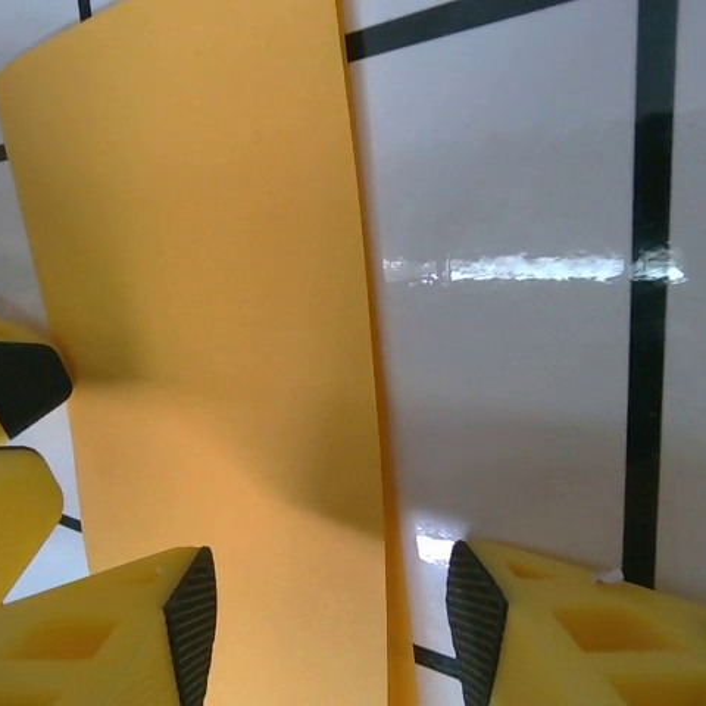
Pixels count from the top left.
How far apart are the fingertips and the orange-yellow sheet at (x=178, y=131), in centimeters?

8.2

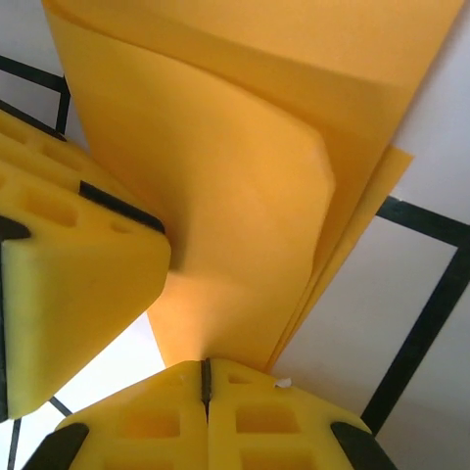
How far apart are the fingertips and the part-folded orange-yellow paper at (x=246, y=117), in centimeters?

6.1

